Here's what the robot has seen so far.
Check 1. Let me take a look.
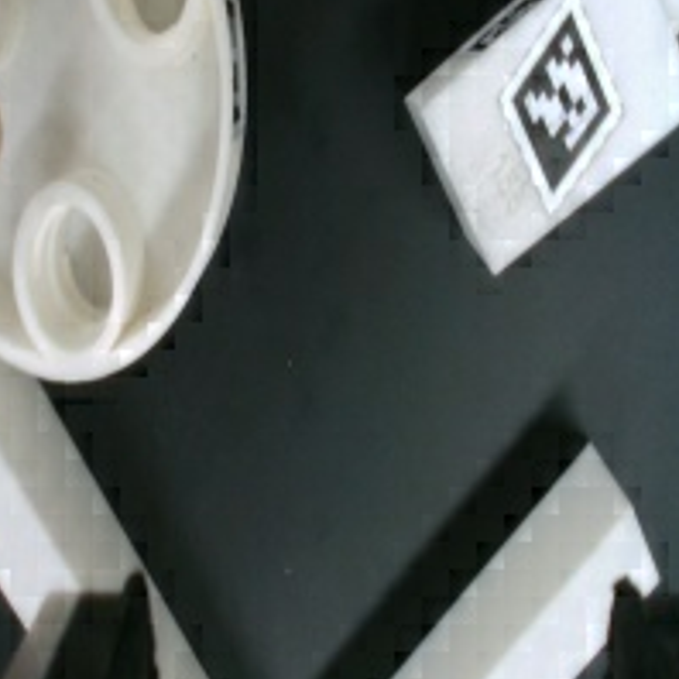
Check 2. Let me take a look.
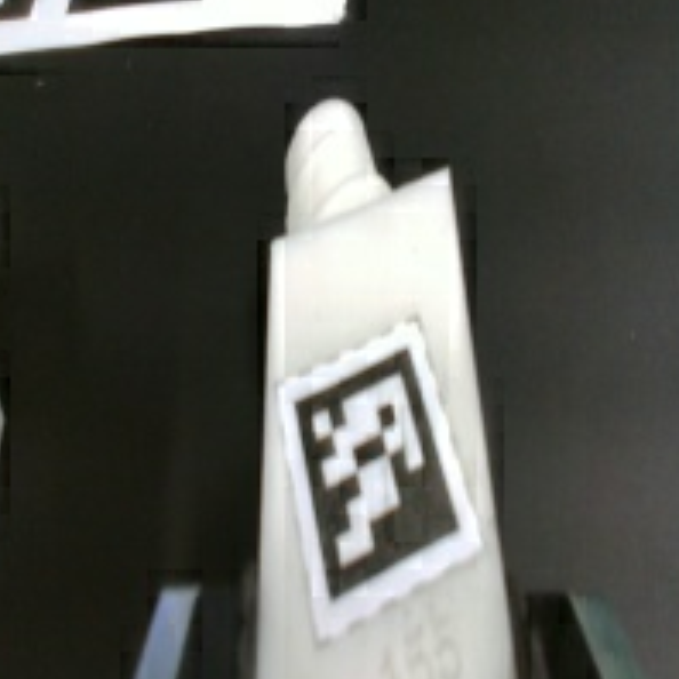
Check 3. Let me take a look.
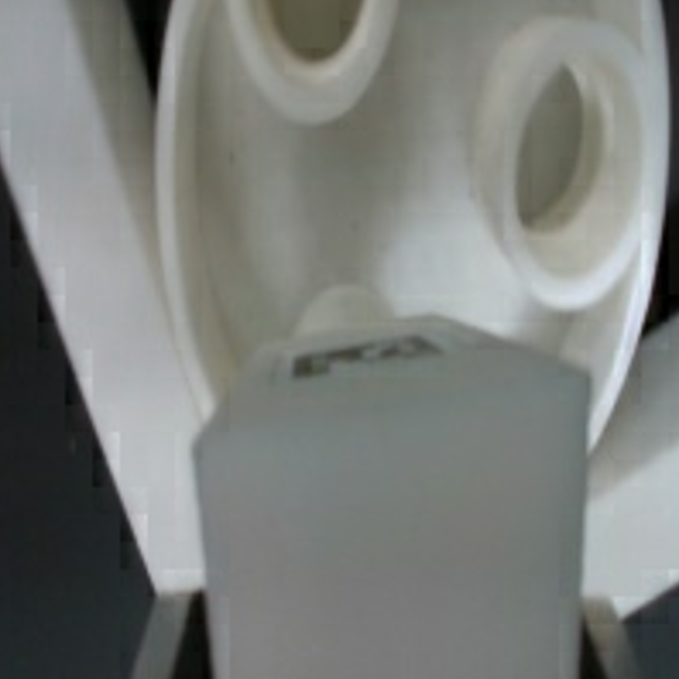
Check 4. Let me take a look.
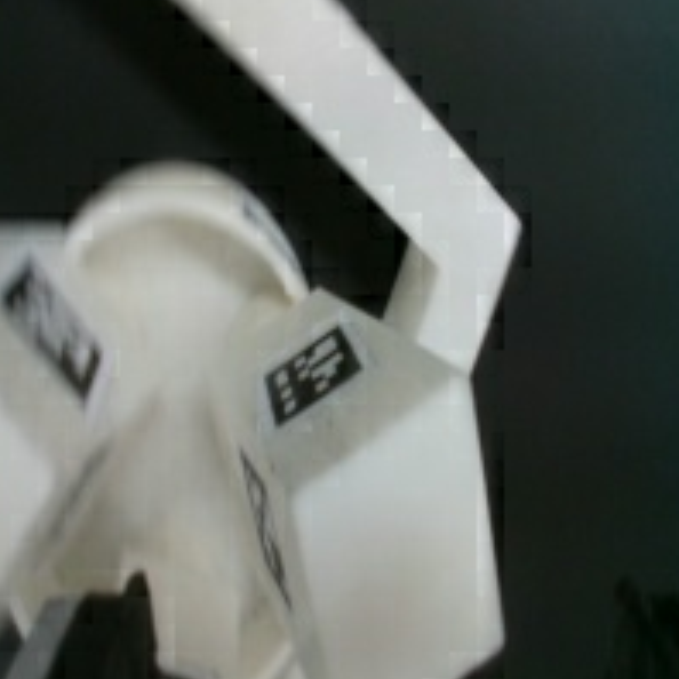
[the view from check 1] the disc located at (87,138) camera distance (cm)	17
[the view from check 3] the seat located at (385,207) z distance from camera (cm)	13
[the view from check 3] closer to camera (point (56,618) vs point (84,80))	point (84,80)
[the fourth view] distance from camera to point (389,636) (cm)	10
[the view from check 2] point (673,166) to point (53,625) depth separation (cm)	4
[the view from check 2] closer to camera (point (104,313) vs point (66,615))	point (66,615)
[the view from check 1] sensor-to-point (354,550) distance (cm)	21
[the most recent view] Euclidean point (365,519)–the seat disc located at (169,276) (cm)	10
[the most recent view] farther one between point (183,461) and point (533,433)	point (533,433)
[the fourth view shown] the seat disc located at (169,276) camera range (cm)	17
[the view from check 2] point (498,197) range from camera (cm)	15
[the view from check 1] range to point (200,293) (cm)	19
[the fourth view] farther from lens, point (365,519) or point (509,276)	point (509,276)
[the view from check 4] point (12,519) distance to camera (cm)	10
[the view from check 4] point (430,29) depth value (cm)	18
